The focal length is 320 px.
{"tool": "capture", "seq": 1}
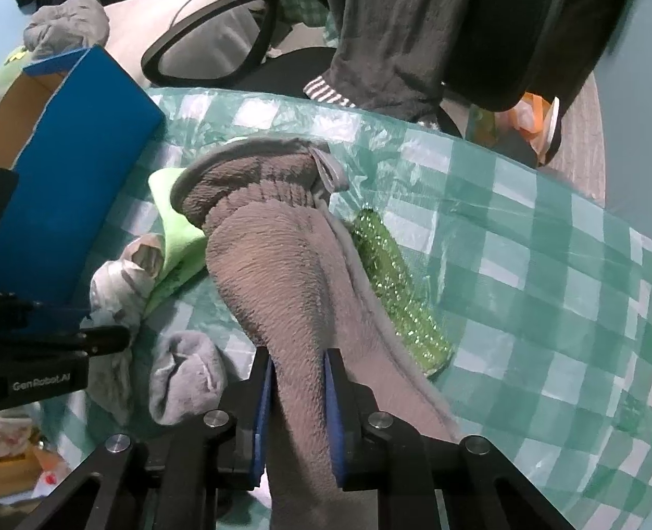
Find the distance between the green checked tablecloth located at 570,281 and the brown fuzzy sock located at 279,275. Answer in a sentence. The vector from the green checked tablecloth located at 570,281 to the brown fuzzy sock located at 279,275 has a length of 19.7 cm.
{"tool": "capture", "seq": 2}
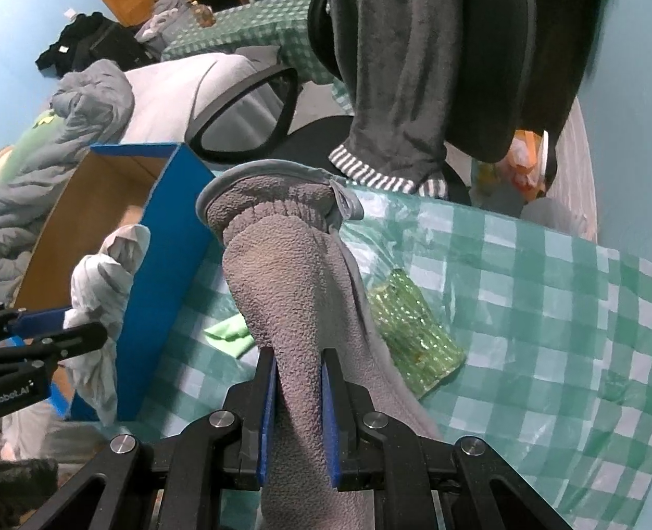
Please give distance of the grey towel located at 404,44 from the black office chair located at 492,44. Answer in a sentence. A straight line from the grey towel located at 404,44 to the black office chair located at 492,44 would be 15.6 cm long.
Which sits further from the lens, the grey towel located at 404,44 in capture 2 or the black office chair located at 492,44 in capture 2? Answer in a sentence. For the black office chair located at 492,44 in capture 2 versus the grey towel located at 404,44 in capture 2, the deeper object is the grey towel.
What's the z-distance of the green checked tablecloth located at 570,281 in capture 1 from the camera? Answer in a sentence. The z-distance from the camera to the green checked tablecloth located at 570,281 in capture 1 is 17.5 cm.
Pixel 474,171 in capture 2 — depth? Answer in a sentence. The image puts pixel 474,171 in capture 2 at a depth of 78.5 cm.
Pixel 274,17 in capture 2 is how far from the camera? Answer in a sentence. Measured from the camera, pixel 274,17 in capture 2 is 121.5 cm away.
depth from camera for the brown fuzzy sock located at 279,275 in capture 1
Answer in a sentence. From the lens, the brown fuzzy sock located at 279,275 in capture 1 is about 12.2 cm away.
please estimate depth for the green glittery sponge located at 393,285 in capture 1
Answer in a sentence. The camera is separated from the green glittery sponge located at 393,285 in capture 1 by 17.9 cm.
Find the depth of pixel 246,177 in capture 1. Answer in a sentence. From where the picture was taken, pixel 246,177 in capture 1 is about 14.1 cm away.
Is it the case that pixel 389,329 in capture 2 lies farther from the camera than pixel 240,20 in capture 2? no
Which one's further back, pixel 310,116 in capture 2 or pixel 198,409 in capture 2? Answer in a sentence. Comparing pixel 310,116 in capture 2 with pixel 198,409 in capture 2, the object at greater depth is pixel 310,116 in capture 2.
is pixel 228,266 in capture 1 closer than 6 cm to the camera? no
